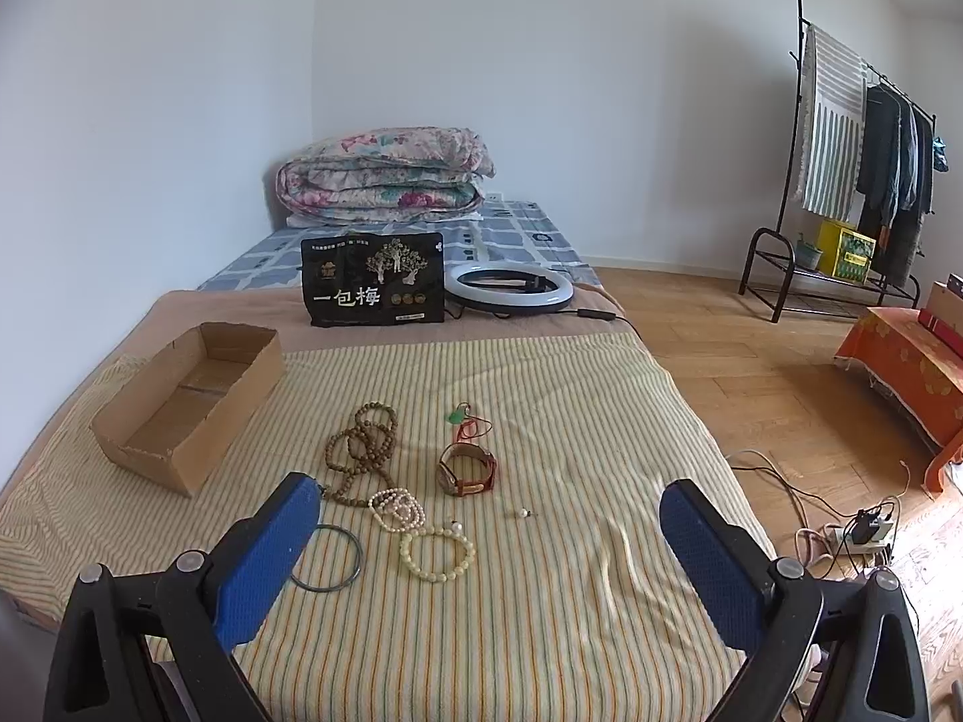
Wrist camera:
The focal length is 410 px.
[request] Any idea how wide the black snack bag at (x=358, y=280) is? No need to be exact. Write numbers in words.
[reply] fifteen centimetres
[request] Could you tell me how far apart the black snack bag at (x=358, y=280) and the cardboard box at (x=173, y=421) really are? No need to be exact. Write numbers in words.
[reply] thirty-six centimetres
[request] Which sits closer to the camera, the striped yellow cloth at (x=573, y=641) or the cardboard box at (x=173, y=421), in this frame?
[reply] the striped yellow cloth
